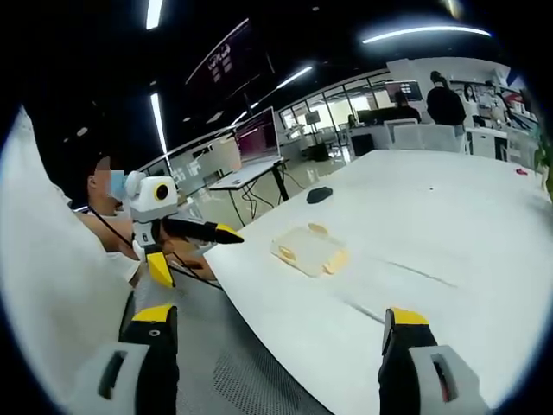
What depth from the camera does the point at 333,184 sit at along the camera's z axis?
0.703 metres

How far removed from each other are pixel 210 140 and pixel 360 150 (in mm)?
4232

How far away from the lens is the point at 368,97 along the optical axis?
11.799 feet

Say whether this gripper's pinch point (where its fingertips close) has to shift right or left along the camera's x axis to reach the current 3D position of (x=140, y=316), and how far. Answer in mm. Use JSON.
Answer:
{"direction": "left", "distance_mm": 93}

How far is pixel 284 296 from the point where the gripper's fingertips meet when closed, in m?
0.197

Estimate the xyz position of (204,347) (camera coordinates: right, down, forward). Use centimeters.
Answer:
(-10.5, 18.3, 19.9)

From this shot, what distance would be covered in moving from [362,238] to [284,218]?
0.281 m

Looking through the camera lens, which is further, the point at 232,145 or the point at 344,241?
the point at 232,145

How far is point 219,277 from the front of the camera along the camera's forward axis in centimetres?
42.6

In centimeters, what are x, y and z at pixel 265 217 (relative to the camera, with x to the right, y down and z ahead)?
(-4.2, -1.2, 65.3)

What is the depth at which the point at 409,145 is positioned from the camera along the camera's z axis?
81.8cm

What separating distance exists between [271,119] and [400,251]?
702 mm

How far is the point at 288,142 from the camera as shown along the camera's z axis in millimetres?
5197

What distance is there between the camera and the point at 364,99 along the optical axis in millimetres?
3728

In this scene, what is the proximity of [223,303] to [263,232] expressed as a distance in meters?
0.266

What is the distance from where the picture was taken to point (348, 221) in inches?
17.35

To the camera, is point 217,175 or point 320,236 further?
point 217,175

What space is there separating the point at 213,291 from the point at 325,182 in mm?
612

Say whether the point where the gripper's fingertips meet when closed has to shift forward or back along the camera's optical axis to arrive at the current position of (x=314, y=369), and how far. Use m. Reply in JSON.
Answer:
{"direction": "forward", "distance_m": 0.043}

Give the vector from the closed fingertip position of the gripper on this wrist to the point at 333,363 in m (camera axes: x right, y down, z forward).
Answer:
(0.059, 0.126, 0.043)

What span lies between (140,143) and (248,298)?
501.8 centimetres

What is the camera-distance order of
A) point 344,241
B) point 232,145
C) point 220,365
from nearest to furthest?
point 220,365, point 344,241, point 232,145

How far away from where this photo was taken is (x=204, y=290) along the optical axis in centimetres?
33.1

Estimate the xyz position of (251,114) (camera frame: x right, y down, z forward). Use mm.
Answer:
(-138, -560, 835)

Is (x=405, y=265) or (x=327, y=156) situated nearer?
(x=405, y=265)

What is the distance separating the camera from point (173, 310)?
95mm

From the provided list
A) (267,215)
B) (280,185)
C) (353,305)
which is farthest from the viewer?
(280,185)
